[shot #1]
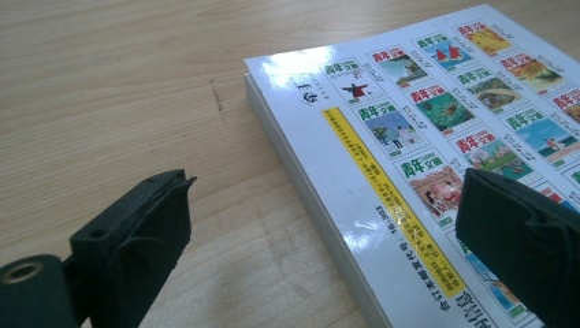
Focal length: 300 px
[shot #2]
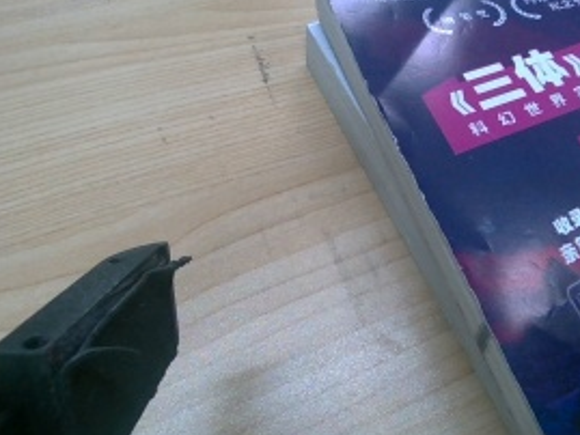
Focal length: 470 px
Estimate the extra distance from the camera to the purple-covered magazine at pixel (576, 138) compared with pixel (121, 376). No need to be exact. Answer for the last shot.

5 cm

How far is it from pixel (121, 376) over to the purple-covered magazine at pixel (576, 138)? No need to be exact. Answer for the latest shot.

13 cm

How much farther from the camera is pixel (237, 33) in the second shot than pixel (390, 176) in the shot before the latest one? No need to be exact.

7 cm

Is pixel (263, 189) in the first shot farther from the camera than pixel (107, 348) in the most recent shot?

Yes

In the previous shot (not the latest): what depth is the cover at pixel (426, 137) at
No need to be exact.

14 cm

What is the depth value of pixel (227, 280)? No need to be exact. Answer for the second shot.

14 cm

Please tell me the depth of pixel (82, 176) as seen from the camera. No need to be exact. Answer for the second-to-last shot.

15 cm

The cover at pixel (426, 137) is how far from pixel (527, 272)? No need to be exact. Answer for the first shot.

8 cm

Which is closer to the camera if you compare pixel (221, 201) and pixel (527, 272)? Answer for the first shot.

Pixel (527, 272)

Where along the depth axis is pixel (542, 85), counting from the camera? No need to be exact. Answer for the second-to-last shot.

16 cm

